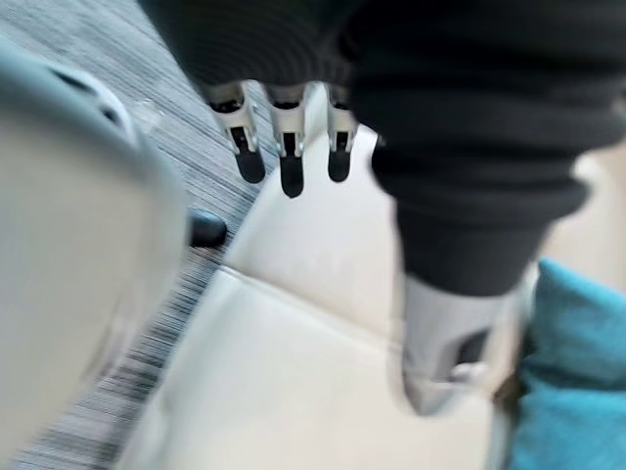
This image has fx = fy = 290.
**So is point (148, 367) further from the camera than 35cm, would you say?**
yes

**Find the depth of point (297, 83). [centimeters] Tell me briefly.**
In this image, the depth of point (297, 83) is roughly 7.7cm.

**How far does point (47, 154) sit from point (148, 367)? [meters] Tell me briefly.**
A string stretched from point (148, 367) to point (47, 154) would measure 0.551m.

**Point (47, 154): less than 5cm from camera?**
no

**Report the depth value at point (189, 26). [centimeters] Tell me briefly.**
Point (189, 26) is at a depth of 6.3cm.

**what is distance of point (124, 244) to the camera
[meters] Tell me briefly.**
Along the camera's viewing axis, point (124, 244) is 0.121m out.

